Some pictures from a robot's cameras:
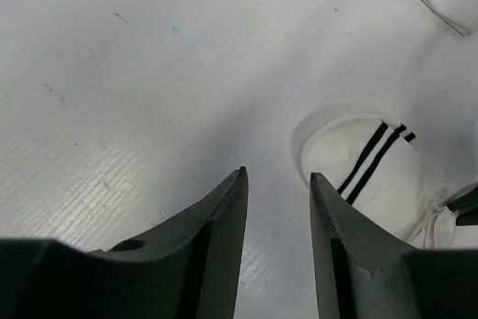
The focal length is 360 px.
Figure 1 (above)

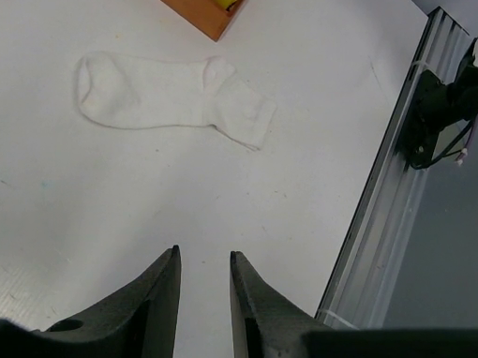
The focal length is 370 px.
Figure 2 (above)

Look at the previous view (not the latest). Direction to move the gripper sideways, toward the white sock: right.
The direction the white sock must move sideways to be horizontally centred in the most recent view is right.
